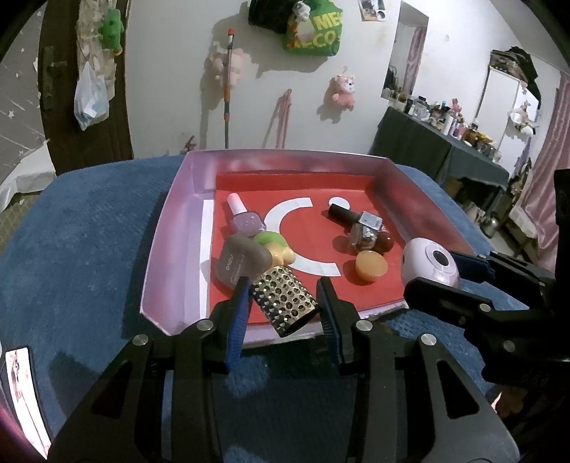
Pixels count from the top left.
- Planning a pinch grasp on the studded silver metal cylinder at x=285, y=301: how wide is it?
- Approx. 24 mm
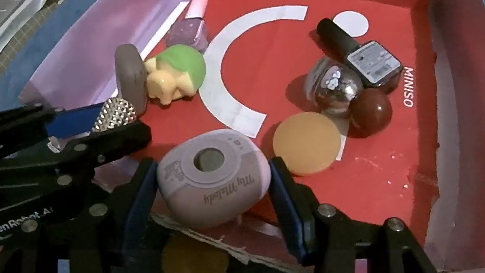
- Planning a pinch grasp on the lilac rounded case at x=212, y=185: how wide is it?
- Approx. 48 mm
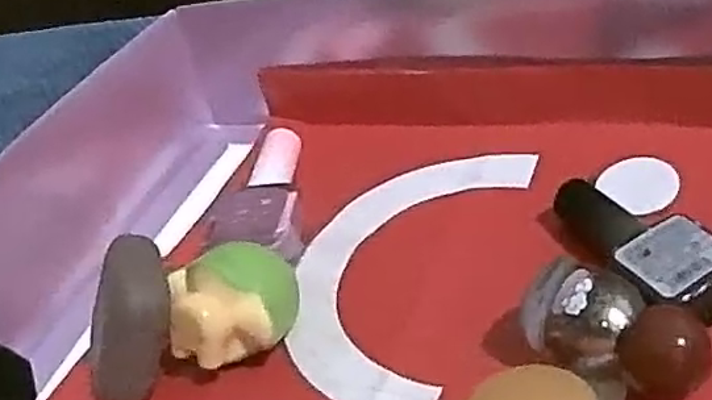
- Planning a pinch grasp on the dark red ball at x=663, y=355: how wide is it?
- Approx. 26 mm
